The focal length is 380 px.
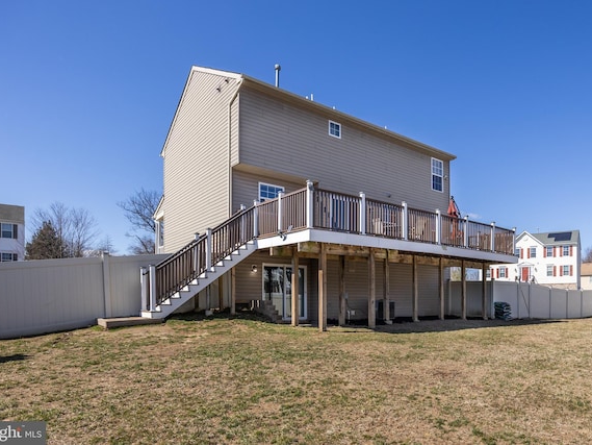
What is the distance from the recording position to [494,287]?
19.5 meters

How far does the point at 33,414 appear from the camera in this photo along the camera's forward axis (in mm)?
4333

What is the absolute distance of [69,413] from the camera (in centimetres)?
436

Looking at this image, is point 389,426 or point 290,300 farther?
point 290,300

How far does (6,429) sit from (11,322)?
6.48 m

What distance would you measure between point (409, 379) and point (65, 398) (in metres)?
4.70

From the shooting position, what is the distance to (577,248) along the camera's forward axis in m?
41.8

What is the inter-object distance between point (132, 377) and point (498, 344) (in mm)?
7940

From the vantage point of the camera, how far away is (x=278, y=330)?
973cm

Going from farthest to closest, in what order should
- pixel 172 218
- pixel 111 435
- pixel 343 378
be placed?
pixel 172 218 → pixel 343 378 → pixel 111 435

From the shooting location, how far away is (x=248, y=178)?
13037 mm

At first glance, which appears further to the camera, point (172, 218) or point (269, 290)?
point (172, 218)

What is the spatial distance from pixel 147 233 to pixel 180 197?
23645 mm

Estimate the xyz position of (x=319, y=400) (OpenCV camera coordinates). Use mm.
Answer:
(305, 2250, 4829)

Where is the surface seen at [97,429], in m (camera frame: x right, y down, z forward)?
(-2.01, 2.10, 3.94)

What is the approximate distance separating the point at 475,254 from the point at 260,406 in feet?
39.2

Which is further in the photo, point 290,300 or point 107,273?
point 290,300

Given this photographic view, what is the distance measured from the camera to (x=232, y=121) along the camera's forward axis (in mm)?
12660

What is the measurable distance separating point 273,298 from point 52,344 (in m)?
6.65

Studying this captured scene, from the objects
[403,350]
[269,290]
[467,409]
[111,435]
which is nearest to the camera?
[111,435]

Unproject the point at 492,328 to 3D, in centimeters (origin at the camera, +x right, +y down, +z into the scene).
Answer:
(632, 341, 1209)

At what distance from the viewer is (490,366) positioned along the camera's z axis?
672 centimetres

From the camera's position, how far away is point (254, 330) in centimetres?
955
